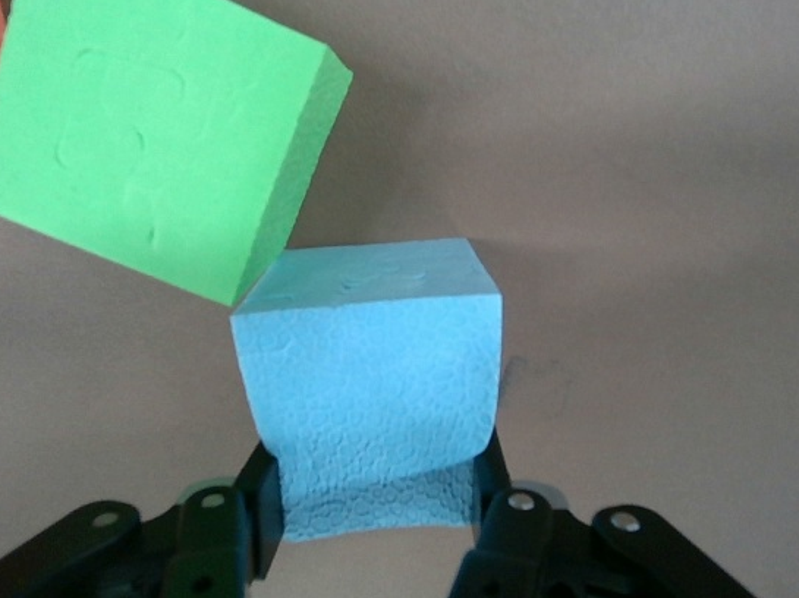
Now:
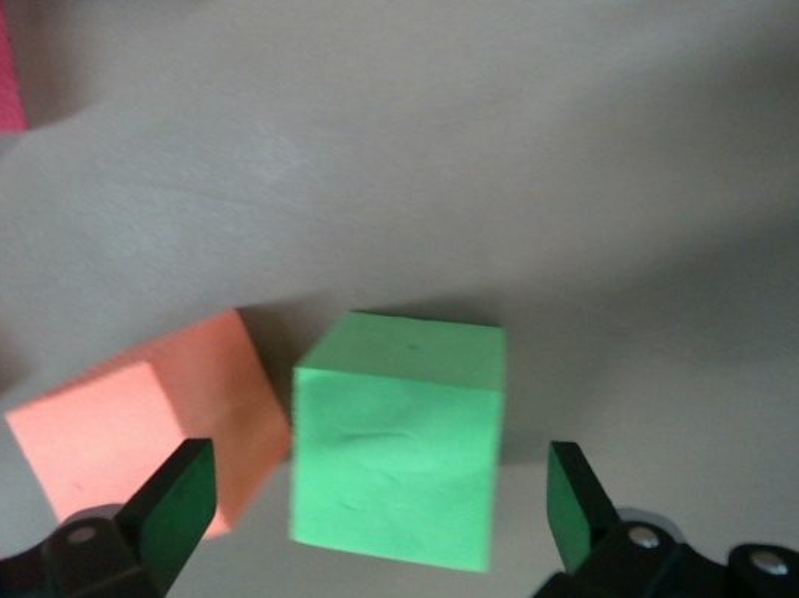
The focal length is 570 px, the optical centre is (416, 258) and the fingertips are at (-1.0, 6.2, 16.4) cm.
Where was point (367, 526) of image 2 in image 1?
[80, 201]
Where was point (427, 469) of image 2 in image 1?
[190, 135]
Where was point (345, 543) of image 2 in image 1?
[41, 218]
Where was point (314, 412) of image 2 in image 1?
out of view
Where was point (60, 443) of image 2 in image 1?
out of view
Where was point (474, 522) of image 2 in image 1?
[240, 230]
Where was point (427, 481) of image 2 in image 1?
[185, 153]
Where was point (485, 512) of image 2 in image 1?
[260, 217]
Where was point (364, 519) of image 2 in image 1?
[78, 189]
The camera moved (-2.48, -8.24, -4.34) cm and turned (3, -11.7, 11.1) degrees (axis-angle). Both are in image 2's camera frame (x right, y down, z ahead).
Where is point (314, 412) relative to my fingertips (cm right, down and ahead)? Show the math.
Same point in image 1: out of view, so can't triangulate
Estimated depth ≈ 17.0 cm
Right of the camera = (x − centre x) × depth ÷ focal length = (314 − 416) × 17.0 ÷ 570 = -3.0 cm
Down from the camera = (y − centre y) × depth ÷ focal length = (412 − 258) × 17.0 ÷ 570 = 4.6 cm
From the fingertips = (right, down, depth) − fingertips = (-3.0, 4.6, 17.0) − (-1.0, 6.2, 16.4) = (-2.0, -1.6, 0.6) cm
Between the fingers? maybe
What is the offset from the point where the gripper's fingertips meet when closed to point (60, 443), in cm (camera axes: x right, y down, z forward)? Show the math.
Same point in image 1: out of view, so can't triangulate
Estimated depth ≈ 18.6 cm
Right of the camera ≈ -11.8 cm
Down from the camera ≈ 6.1 cm
From the fingertips = (right, down, depth) − fingertips = (-11.8, 6.1, 18.6) − (-1.0, 6.2, 16.4) = (-10.8, -0.1, 2.2) cm
Between the fingers? no
